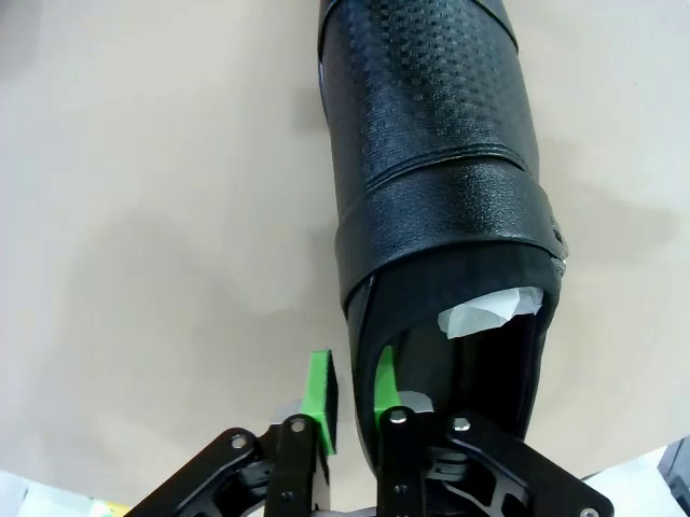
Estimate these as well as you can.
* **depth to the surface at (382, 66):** 113 mm
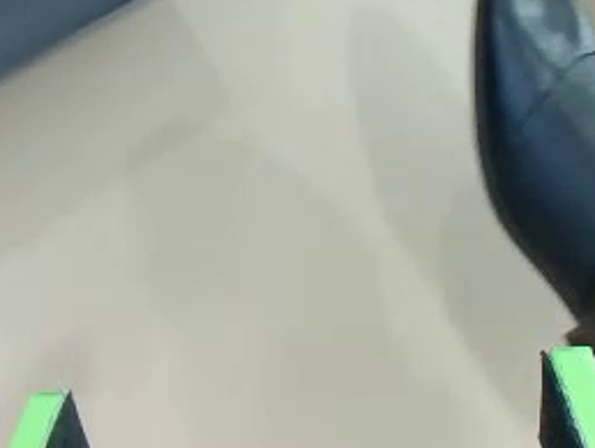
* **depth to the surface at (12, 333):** 367 mm
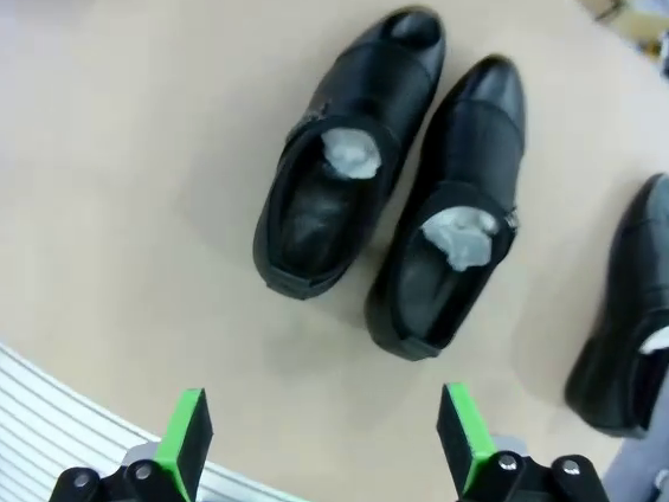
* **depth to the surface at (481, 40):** 365 mm
